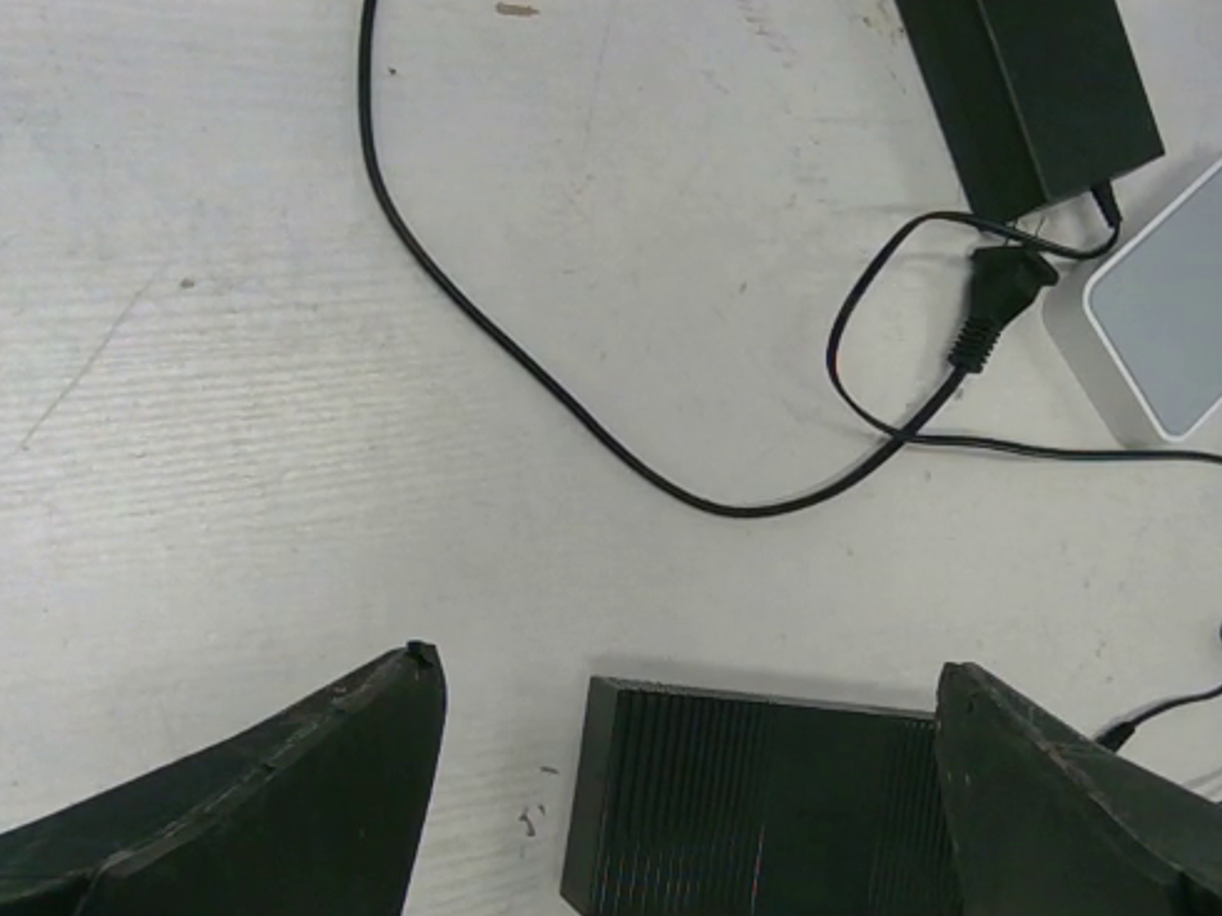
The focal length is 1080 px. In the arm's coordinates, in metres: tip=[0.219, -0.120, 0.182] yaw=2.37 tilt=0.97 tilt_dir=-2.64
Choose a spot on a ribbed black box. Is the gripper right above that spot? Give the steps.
Ribbed black box: pixel (760, 817)
Going straight down, the gripper lands at: (465, 626)
Gap right in the picture ≈ 0.081 m
Gap up in the picture ≈ -0.055 m
Picture right, in the arm's axes = (cos(yaw), sin(yaw)) = (cos(2.37), sin(2.37)) = (-0.717, 0.697)
Picture up, in the arm's axes = (-sin(yaw), cos(yaw)) = (-0.697, -0.717)
Move = gap right × picture right + gap up × picture up = 0.081 × (-0.717, 0.697) + (-0.055) × (-0.697, -0.717) = (-0.020, 0.096) m
New position = tip + move = (0.219, -0.120) + (-0.020, 0.096) = (0.199, -0.024) m
Distance to move = √((-0.020)² + 0.096²) = 0.098 m
Lined up (within 0.02 m)? 0.098 ≥ 0.02, so no
